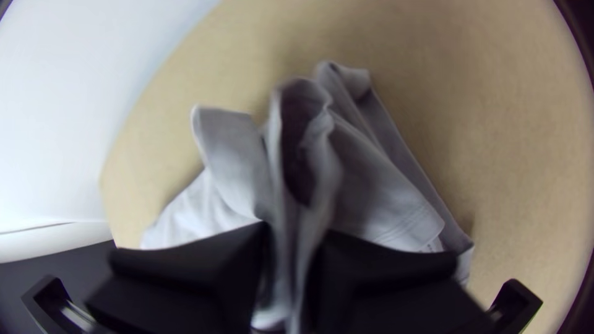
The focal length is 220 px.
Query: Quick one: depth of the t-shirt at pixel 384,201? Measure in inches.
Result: 4.5 in
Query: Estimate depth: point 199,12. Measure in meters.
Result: 0.217 m
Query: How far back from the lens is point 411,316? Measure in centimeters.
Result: 2.9 cm
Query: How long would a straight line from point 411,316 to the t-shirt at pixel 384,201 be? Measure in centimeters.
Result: 9.0 cm
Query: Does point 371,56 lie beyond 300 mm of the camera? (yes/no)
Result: no
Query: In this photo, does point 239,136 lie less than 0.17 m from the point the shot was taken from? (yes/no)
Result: yes
